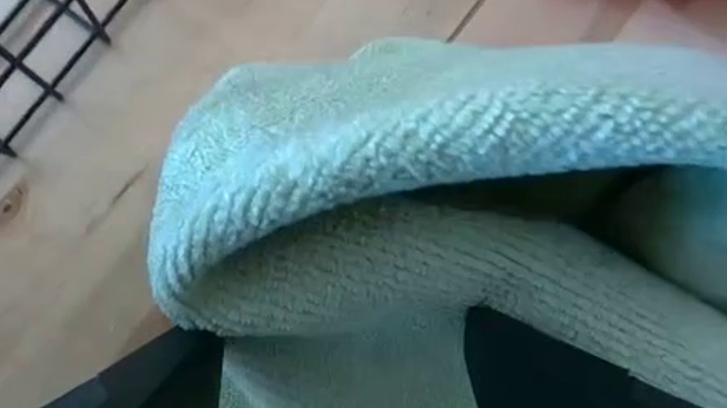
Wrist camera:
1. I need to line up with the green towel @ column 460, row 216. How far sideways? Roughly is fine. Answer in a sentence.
Compared with the fingertips, the green towel @ column 460, row 216 sits off to the side by 0.02 metres to the right.
